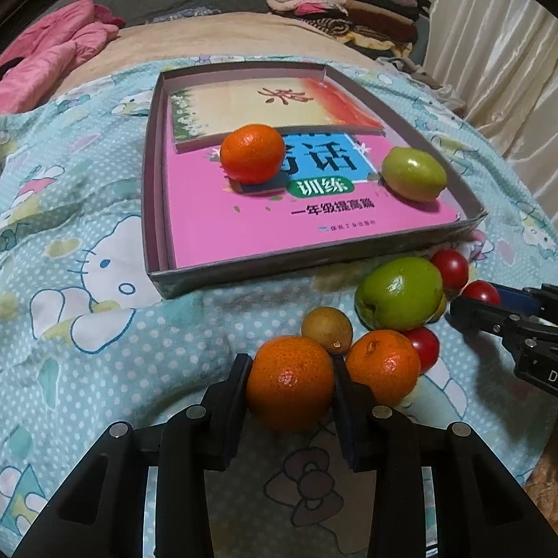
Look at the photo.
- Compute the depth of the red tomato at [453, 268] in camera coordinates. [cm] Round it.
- 15 cm
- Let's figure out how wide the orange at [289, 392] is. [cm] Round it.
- 3 cm
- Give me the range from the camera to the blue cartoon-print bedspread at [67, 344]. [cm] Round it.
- 9 cm
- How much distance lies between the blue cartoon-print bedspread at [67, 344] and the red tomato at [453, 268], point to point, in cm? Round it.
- 23 cm
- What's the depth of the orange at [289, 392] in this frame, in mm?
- 90 mm
